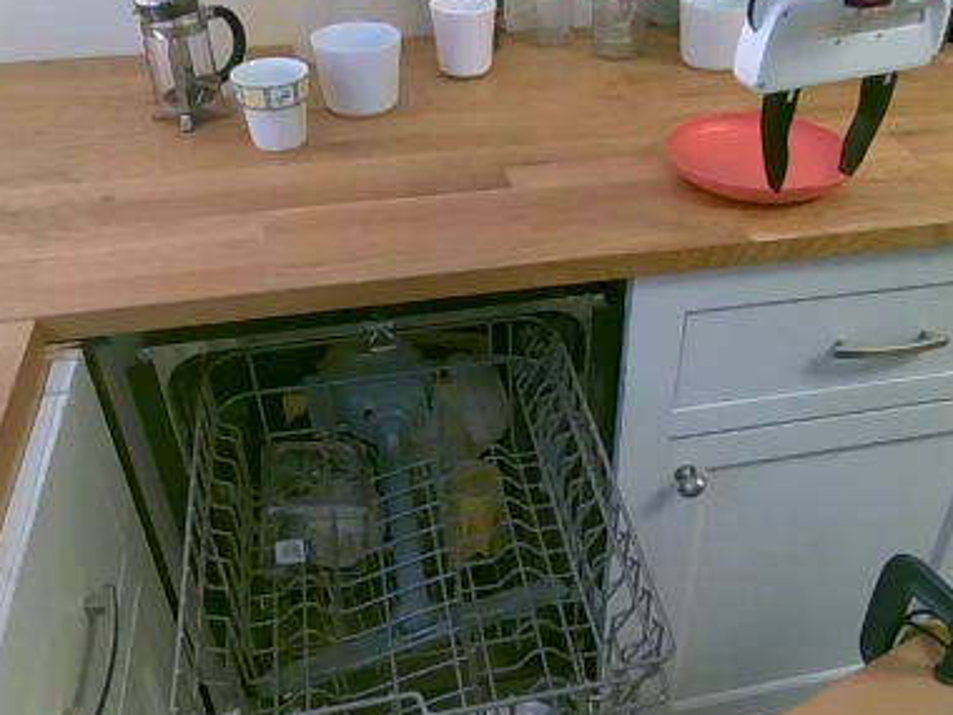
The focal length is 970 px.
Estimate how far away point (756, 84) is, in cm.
77.8
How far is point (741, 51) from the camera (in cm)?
78.0
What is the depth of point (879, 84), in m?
0.84
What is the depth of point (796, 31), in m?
0.76
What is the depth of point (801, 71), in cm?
78.6
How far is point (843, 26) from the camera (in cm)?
78.1
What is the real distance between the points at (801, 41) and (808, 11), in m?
0.02
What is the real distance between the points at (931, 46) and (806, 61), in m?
0.13
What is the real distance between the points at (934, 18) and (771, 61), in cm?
16.5
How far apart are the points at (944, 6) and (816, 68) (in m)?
0.13
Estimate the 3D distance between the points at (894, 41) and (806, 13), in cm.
10.5
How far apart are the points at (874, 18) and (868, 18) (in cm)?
0.5
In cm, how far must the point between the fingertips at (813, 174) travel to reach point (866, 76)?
9.3
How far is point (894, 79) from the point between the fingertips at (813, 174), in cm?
10.2
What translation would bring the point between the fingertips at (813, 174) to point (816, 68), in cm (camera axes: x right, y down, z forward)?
-2.7, -6.6, -9.4
